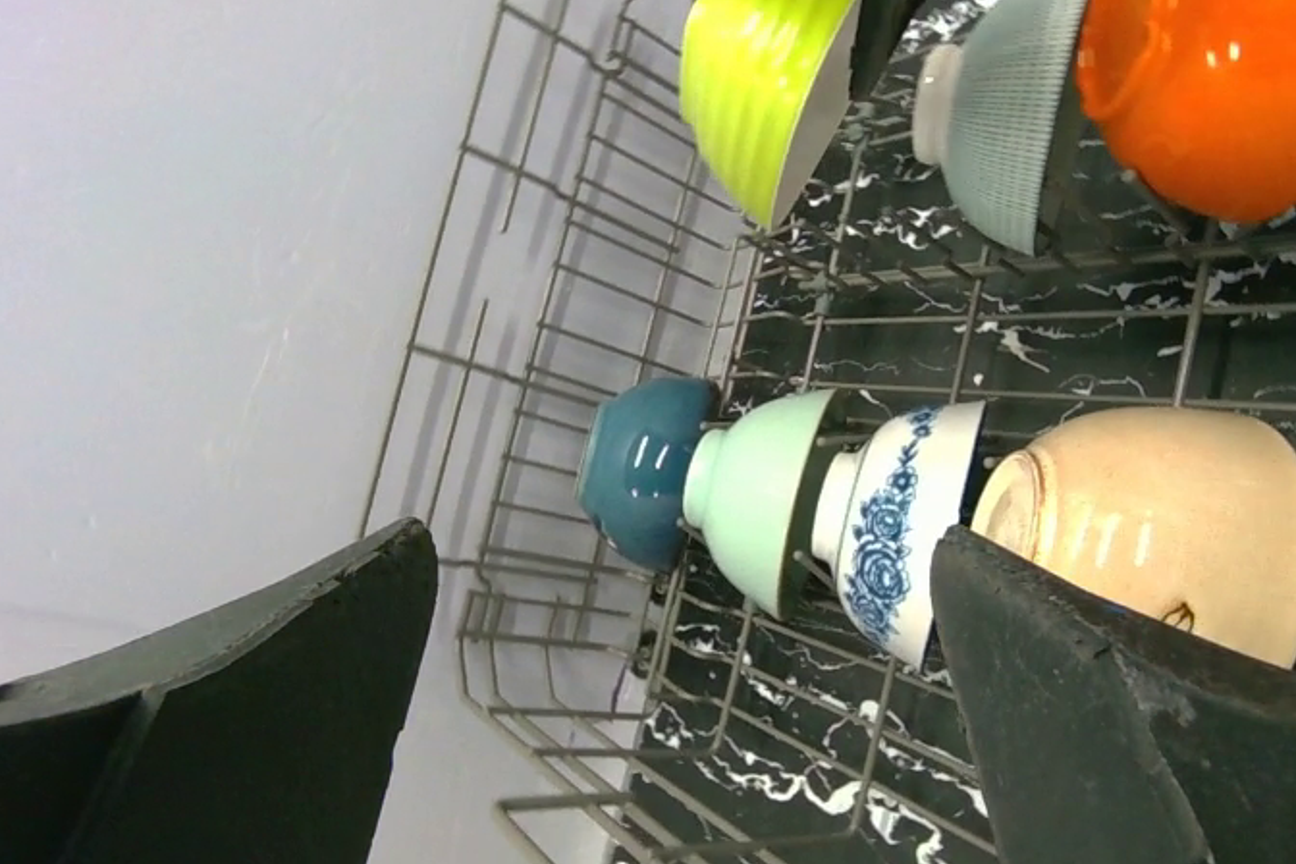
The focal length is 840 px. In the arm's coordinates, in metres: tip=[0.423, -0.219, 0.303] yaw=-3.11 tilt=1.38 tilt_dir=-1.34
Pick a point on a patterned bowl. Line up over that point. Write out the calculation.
Patterned bowl: pixel (895, 529)
Spot straight below the gripper: (1208, 686)
Error right in the picture ≈ -0.059 m
Error up in the picture ≈ 0.052 m
Picture right, in the arm's axes = (cos(yaw), sin(yaw)) = (cos(-3.11), sin(-3.11)) = (-1.000, -0.032)
Picture up, in the arm's axes = (-sin(yaw), cos(yaw)) = (0.032, -1.000)
Move = error right · picture right + error up · picture up = -0.059 · (-1.000, -0.032) + 0.052 · (0.032, -1.000) = (0.061, -0.050) m
New position = tip + move = (0.423, -0.219) + (0.061, -0.050) = (0.484, -0.269) m
Length of the move = √(0.061² + (-0.050)²) = 0.079 m
Lined up already (within 0.02 m)? 0.079 ≥ 0.02, so no
